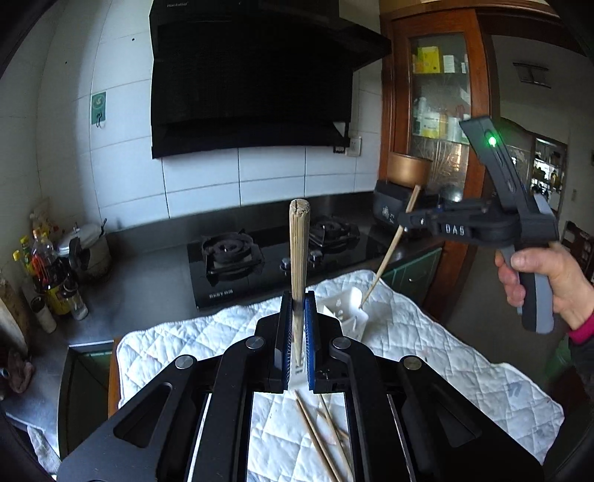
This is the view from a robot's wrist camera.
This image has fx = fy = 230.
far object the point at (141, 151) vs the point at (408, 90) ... point at (408, 90)
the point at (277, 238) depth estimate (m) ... 0.95
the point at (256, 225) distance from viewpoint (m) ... 1.05
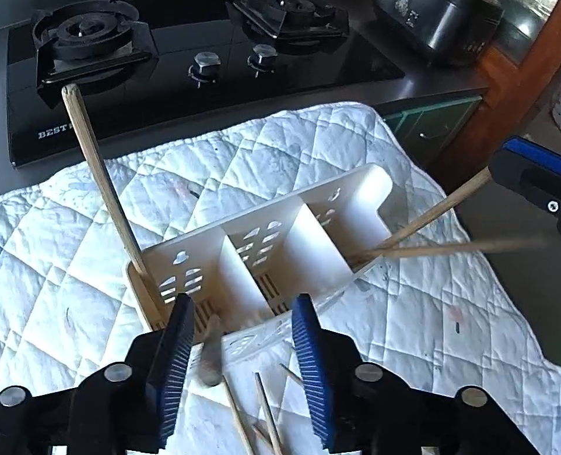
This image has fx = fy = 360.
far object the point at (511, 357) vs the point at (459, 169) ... point at (459, 169)
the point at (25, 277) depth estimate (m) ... 0.28
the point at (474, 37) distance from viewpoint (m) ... 0.71
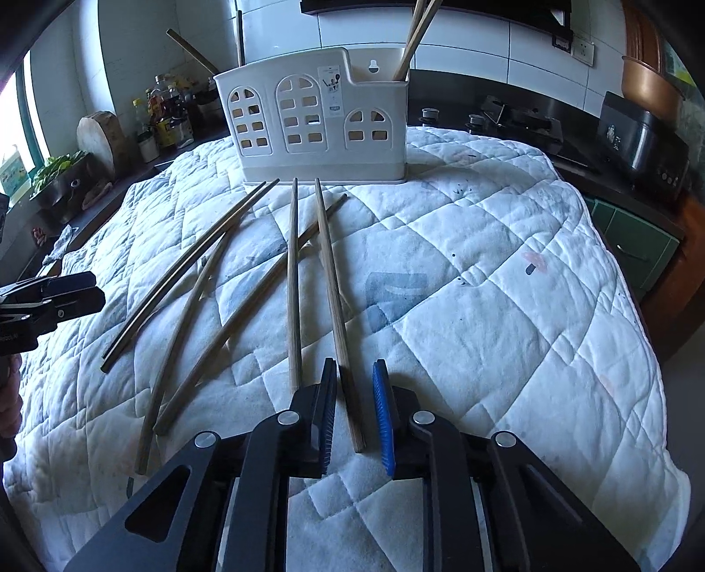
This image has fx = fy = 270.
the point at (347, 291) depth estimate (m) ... 0.17
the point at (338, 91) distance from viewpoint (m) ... 0.18
